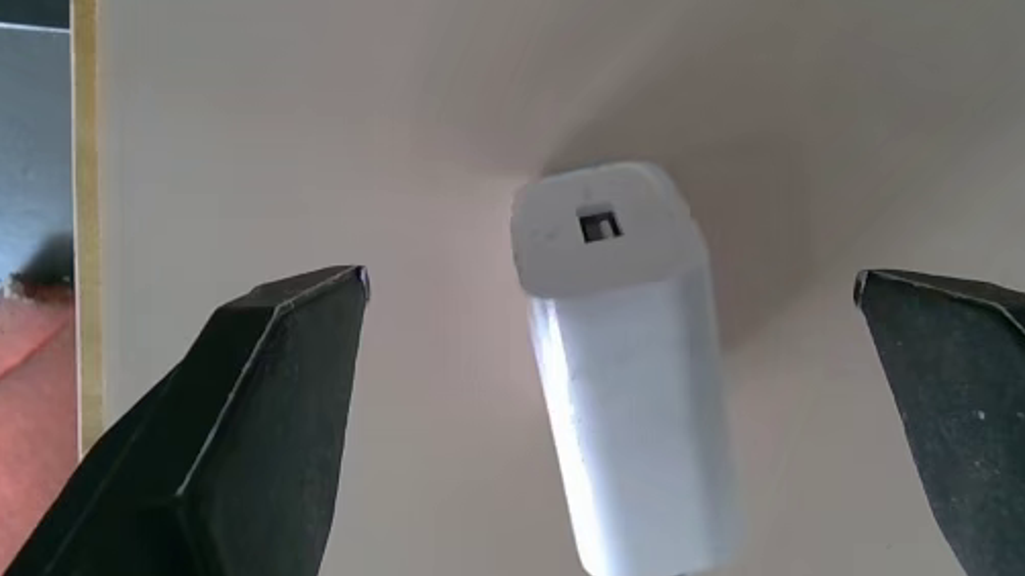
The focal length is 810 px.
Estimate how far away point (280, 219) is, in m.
0.13
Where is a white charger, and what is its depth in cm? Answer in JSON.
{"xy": [625, 370], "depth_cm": 10.2}
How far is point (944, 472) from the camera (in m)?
0.09
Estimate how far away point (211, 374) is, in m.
0.07
